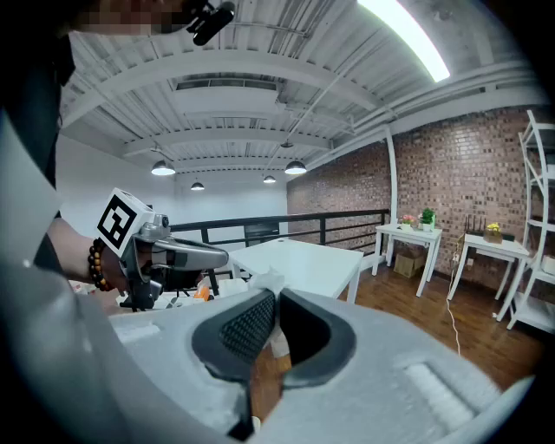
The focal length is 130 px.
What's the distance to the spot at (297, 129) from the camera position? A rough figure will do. 9 ft or so.
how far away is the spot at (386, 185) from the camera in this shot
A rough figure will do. Close to 7 ft.
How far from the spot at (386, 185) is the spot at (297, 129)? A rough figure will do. Just about 8 ft.
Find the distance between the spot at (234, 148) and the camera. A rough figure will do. Somewhere near 12 ft.
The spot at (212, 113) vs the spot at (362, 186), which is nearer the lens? Going with the spot at (212, 113).
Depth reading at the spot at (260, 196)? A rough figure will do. About 20 ft from the camera.
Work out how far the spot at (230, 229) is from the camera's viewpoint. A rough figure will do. Its depth is about 19 ft.
